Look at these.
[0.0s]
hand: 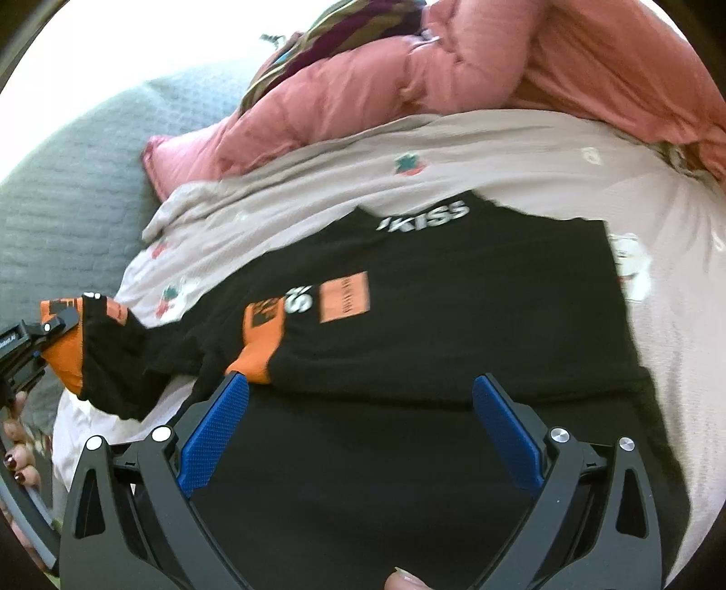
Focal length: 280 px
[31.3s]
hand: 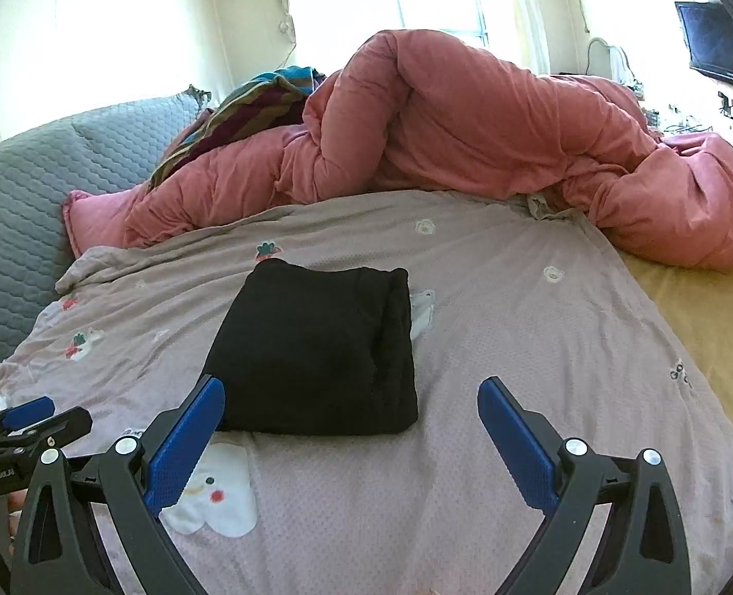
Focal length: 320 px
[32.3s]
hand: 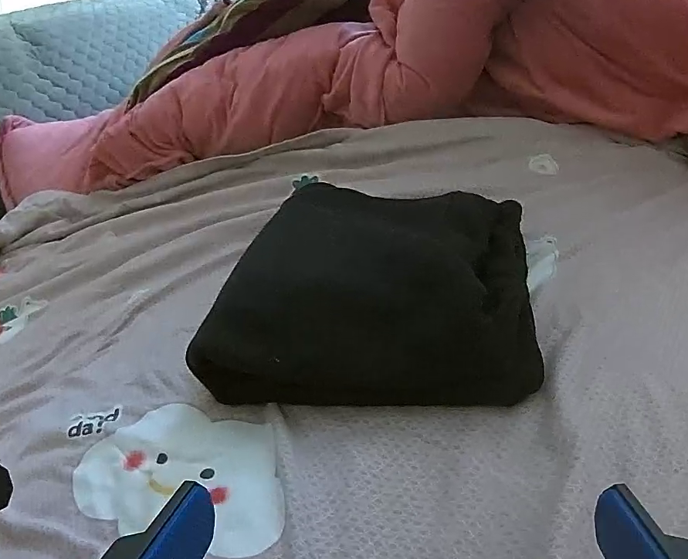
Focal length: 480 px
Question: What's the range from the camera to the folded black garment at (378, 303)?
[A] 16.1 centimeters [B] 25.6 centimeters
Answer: [B] 25.6 centimeters

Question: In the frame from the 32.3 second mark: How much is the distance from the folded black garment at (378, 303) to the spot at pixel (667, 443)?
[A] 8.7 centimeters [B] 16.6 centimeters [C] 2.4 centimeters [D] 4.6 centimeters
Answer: [B] 16.6 centimeters

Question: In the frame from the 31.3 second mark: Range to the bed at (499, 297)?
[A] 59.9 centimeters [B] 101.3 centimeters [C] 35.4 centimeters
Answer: [C] 35.4 centimeters

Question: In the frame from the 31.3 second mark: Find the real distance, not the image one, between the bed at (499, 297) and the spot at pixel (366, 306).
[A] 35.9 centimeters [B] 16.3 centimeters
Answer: [B] 16.3 centimeters

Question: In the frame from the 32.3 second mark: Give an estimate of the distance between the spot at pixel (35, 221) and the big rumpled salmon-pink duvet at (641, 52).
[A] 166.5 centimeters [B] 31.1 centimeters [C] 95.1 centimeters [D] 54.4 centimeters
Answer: [C] 95.1 centimeters

